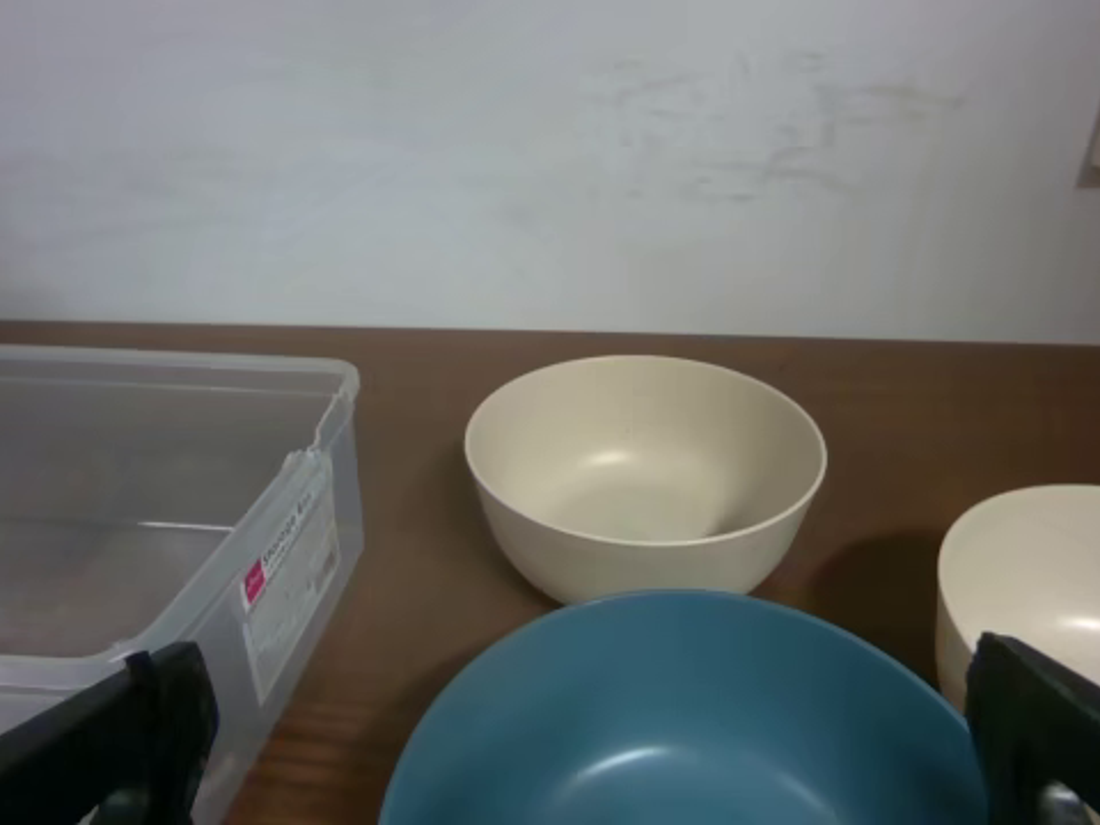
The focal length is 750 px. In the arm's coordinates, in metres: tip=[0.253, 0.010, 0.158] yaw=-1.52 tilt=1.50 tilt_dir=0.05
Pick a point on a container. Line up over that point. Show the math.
Container: at (101, 496)
Going straight down, the gripper lands: below the picture
Error right in the picture ≈ -0.254 m
Error up in the picture ≈ 0.257 m
Picture right, in the arm's axes = (cos(yaw), sin(yaw)) = (cos(-1.52), sin(-1.52)) = (0.051, -0.999)
Picture up, in the arm's axes = (-sin(yaw), cos(yaw)) = (0.999, 0.051)
Move = error right × picture right + error up × picture up = -0.254 × (0.051, -0.999) + 0.257 × (0.999, 0.051) = (0.244, 0.267) m
Target = tip + move = (0.253, 0.010) + (0.244, 0.267) = (0.497, 0.277) m
Distance to move = √(0.244² + 0.267²) = 0.362 m
Lined up before moving (within 0.02 m)? 0.362 ≥ 0.02, so no
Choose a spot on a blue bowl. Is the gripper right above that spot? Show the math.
Blue bowl: at (693, 709)
Going straight down, the gripper lands: below the picture
Error right in the picture ≈ 0.043 m
Error up in the picture ≈ 0.113 m
Picture right, in the arm's axes = (cos(yaw), sin(yaw)) = (cos(-1.52), sin(-1.52)) = (0.051, -0.999)
Picture up, in the arm's axes = (-sin(yaw), cos(yaw)) = (0.999, 0.051)
Move = error right × picture right + error up × picture up = 0.043 × (0.051, -0.999) + 0.113 × (0.999, 0.051) = (0.115, -0.037) m
Target = tip + move = (0.253, 0.010) + (0.115, -0.037) = (0.368, -0.027) m
Distance to move = √(0.115² + (-0.037)²) = 0.121 m
Lined up (within 0.02 m)? 0.121 ≥ 0.02, so no
